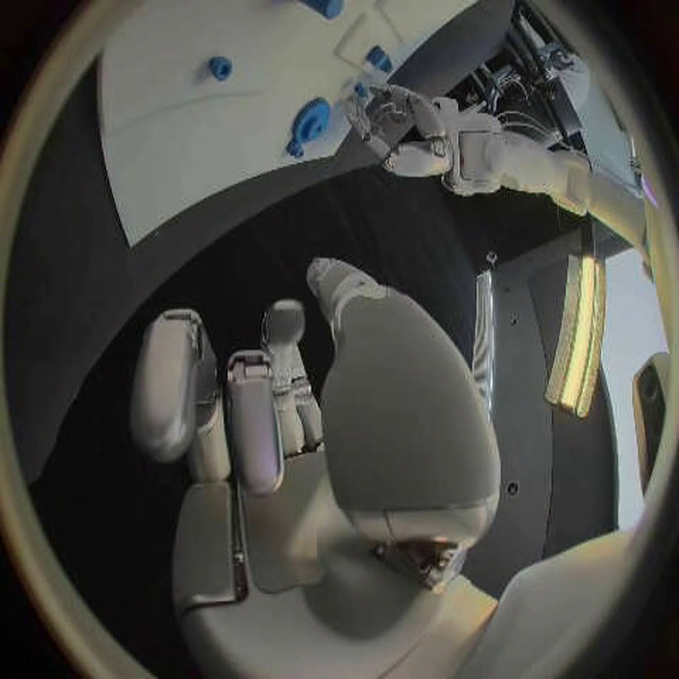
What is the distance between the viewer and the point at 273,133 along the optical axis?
0.17 m

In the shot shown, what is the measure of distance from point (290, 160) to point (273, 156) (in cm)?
5.0

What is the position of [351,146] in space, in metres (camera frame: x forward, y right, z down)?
(0.373, 0.042, -0.378)

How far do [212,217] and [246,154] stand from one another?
103 mm

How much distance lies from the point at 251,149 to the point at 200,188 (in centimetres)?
7.0

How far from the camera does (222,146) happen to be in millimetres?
135

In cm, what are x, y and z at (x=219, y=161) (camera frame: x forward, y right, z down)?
(14.8, -12.3, -15.3)

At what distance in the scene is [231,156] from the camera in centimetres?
15.5

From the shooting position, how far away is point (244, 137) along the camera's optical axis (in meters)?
0.15

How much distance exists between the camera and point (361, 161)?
0.51m

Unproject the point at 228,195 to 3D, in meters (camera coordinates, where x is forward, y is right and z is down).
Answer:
(0.231, -0.161, -0.174)

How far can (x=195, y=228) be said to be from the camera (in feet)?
0.70

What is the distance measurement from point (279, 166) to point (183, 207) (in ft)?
0.51

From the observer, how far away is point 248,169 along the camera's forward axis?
0.19m

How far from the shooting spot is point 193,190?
0.479 ft

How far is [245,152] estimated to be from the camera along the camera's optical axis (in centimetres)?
16.6
